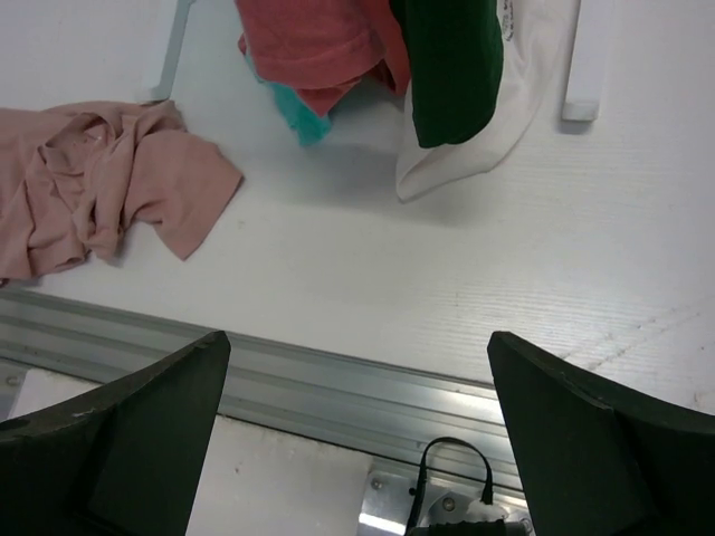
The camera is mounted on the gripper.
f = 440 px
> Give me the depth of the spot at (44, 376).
48.9 centimetres.
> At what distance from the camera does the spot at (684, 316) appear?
35.2 centimetres.
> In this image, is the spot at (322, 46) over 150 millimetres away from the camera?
Yes.
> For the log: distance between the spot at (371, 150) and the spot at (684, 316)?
31.9 centimetres.
